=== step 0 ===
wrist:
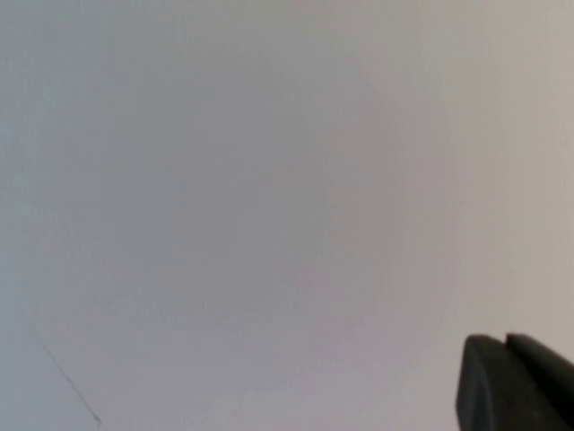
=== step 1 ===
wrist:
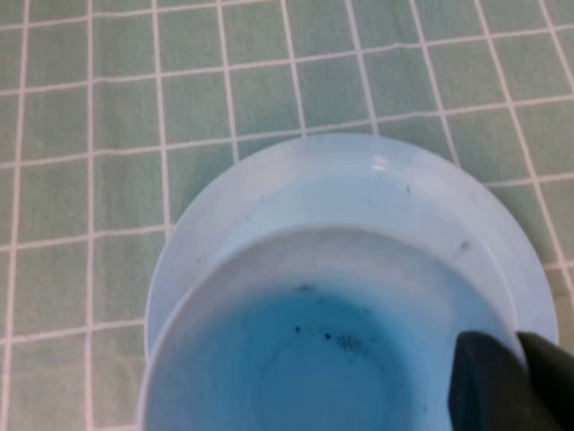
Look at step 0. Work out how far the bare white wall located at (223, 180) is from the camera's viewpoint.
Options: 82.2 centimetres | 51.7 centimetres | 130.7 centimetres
51.7 centimetres
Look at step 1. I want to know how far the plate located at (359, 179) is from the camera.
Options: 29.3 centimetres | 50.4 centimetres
29.3 centimetres
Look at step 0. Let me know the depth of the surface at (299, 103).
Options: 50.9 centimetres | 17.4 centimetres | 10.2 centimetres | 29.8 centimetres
50.9 centimetres
